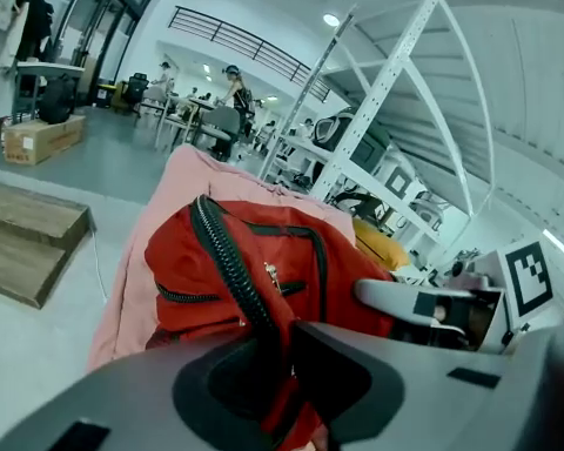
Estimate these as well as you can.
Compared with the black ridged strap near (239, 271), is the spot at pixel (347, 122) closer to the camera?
No.
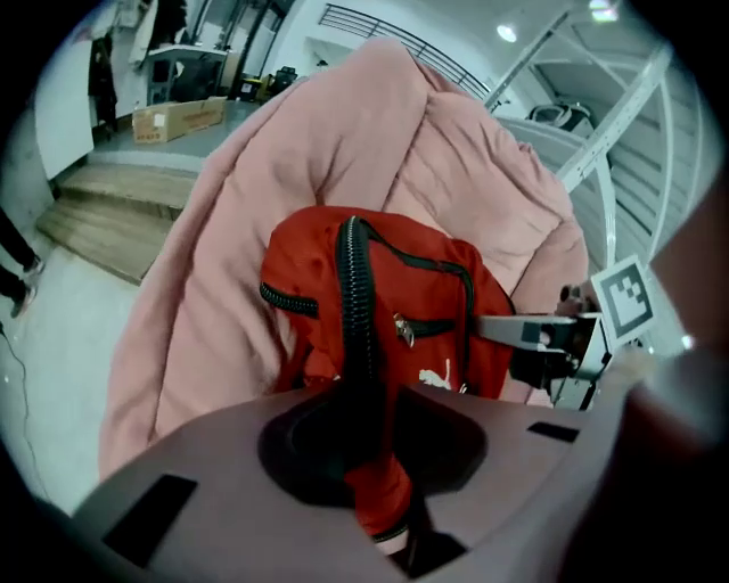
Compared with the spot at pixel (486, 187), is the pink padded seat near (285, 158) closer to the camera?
Yes.
